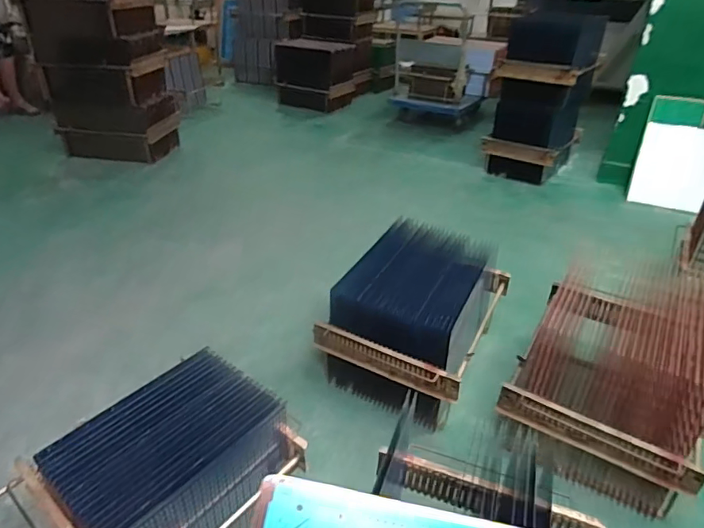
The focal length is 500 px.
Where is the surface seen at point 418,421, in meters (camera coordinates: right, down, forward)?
(0.168, 0.397, 1.277)

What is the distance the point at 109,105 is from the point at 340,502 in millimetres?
2697

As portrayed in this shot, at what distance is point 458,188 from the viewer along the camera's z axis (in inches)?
95.91

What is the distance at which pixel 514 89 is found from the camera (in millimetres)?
2412

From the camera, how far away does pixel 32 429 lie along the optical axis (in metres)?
1.232

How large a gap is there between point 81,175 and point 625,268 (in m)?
2.463

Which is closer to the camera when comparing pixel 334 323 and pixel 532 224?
pixel 334 323

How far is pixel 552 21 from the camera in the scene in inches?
87.77

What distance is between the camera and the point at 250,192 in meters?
2.569

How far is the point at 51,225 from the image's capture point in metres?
2.081

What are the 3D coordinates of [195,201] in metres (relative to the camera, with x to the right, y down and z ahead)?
(-0.789, -0.317, 2.490)

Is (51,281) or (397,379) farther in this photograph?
(51,281)

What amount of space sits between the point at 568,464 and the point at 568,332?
0.310 meters

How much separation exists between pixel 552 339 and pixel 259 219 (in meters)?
1.638

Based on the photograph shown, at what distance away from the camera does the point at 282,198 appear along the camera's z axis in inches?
99.61

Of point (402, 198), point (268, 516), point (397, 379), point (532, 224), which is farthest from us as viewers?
point (402, 198)

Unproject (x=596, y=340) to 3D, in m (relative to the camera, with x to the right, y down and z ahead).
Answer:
(0.503, 0.156, 1.051)

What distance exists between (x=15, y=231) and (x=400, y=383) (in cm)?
170.9

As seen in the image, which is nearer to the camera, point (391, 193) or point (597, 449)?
point (597, 449)

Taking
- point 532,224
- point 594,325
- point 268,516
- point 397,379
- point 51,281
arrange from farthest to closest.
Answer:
point 532,224
point 51,281
point 397,379
point 594,325
point 268,516

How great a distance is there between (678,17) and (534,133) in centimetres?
69.8

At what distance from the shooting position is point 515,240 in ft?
7.110

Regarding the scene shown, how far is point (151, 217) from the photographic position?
234.1 cm
